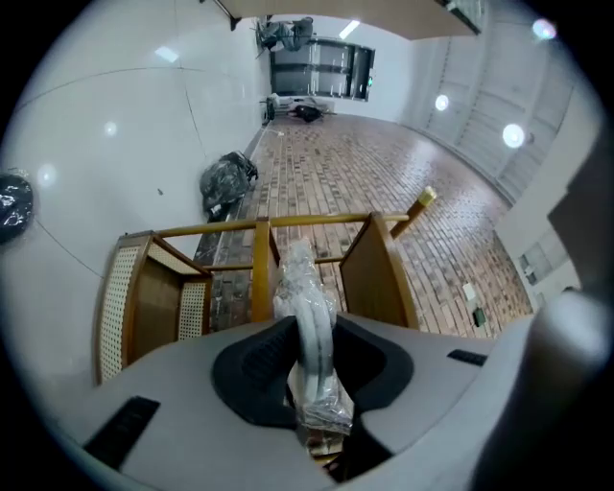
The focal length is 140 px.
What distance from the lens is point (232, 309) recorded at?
0.476 meters

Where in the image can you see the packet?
(299, 279)

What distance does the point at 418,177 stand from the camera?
1.199 m

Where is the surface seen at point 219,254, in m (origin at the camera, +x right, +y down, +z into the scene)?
(-0.418, 0.055, 0.614)

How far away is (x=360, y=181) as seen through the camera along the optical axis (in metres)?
1.037

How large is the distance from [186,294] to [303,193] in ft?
2.704

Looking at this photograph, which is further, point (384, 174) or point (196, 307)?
point (384, 174)

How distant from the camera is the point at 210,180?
611 mm

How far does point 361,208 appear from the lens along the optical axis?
84.7 cm

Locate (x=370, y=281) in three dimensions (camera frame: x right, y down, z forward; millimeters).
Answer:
(132, 82, 289)

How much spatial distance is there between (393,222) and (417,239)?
0.171 m

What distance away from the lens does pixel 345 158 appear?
50.74 inches

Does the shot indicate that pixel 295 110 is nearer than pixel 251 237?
No

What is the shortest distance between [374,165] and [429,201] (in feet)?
4.210

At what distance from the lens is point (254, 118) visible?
169.1 cm

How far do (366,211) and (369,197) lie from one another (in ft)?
0.563

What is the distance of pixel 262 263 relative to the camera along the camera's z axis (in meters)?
0.204

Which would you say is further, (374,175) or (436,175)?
(436,175)
